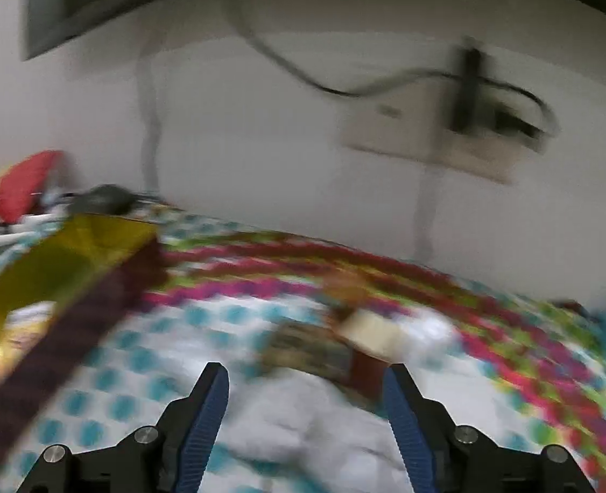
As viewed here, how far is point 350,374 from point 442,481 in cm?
14.4

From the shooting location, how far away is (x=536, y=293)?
0.990 ft

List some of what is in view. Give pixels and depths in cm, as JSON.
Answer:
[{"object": "small box", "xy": [373, 334], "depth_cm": 18.4}, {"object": "grey-white bundles", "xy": [333, 437], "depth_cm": 14.6}]

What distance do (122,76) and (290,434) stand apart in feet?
1.667

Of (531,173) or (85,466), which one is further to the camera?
(531,173)

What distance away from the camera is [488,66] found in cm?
22.8

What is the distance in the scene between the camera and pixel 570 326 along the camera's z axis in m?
0.260

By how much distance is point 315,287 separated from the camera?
1.042ft

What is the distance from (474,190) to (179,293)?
0.306m

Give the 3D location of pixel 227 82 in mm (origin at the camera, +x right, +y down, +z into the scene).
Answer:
(-87, -192, 347)

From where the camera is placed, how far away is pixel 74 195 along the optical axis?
0.493m

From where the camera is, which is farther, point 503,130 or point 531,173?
point 531,173

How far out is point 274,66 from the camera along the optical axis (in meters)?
0.316

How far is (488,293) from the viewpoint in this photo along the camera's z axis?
0.308 metres

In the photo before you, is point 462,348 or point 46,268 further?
point 46,268

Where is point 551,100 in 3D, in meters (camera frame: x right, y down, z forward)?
(0.219, -0.139, 0.214)

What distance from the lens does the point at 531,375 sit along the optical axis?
0.216 metres

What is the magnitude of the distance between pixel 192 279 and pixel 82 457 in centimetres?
27.6
